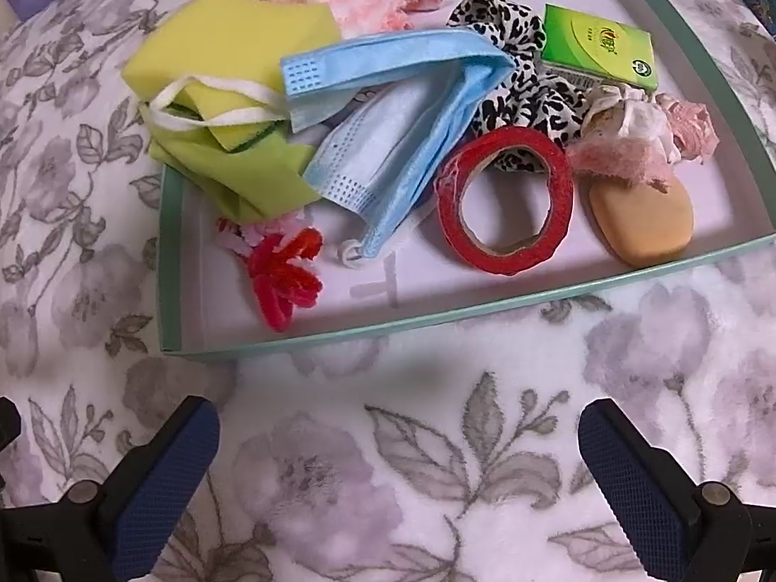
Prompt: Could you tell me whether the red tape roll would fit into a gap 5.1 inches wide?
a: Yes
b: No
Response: a

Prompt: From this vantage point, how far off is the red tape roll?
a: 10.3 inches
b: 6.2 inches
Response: b

